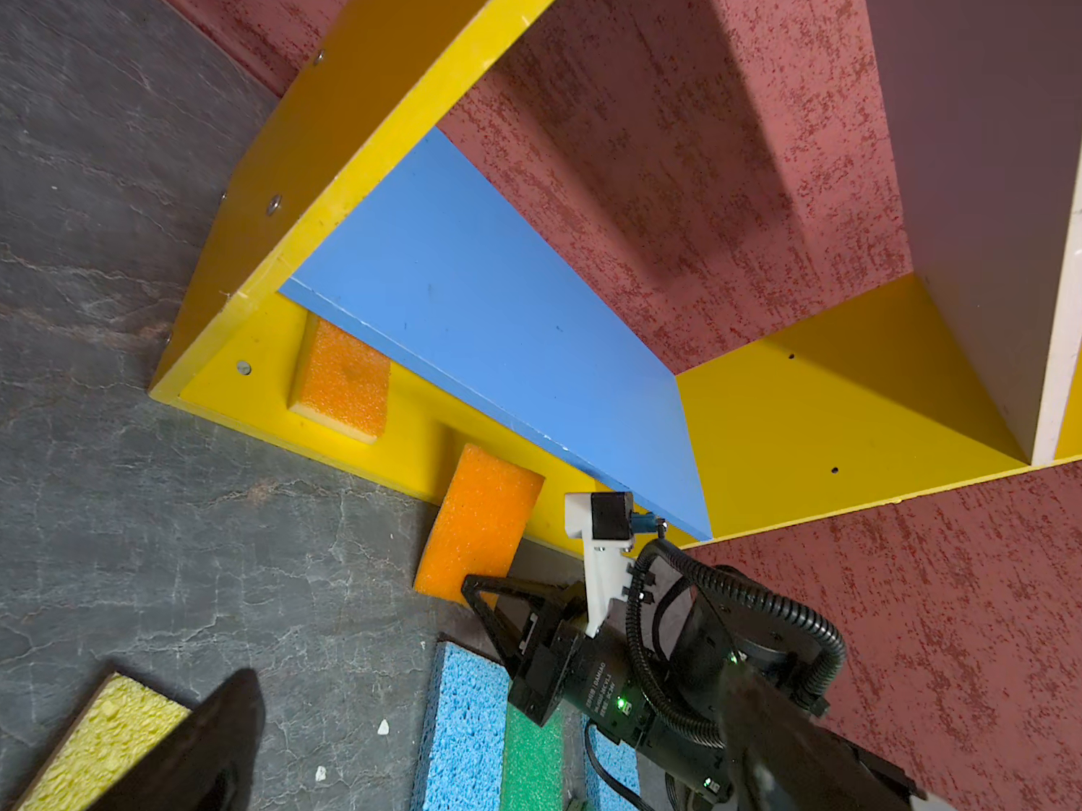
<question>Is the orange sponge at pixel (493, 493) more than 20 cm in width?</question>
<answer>no</answer>
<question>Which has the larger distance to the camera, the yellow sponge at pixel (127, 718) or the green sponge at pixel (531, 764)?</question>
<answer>the green sponge</answer>
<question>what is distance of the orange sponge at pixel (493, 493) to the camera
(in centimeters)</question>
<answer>around 40.0 cm</answer>
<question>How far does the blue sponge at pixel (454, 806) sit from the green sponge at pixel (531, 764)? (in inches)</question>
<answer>around 3.3 in</answer>
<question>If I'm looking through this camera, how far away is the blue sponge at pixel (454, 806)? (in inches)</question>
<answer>around 13.1 in</answer>
